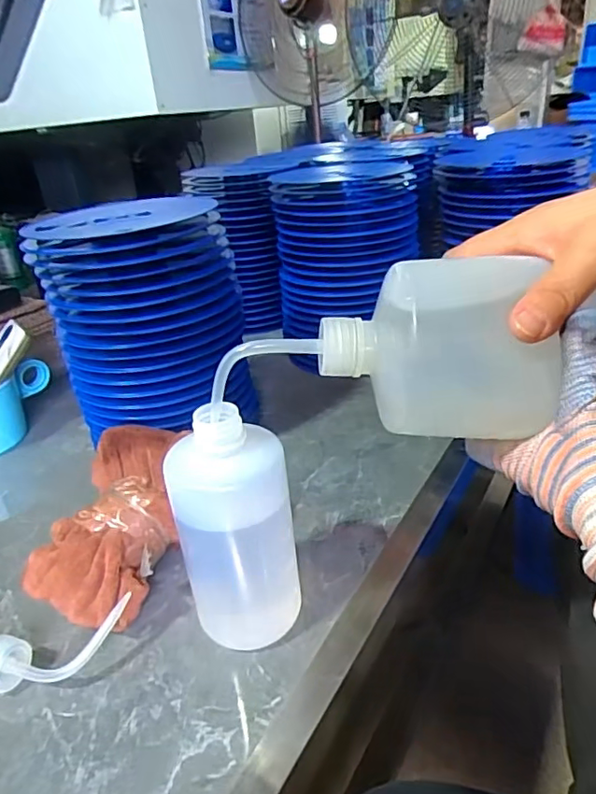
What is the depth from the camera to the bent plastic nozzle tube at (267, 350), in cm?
30.0
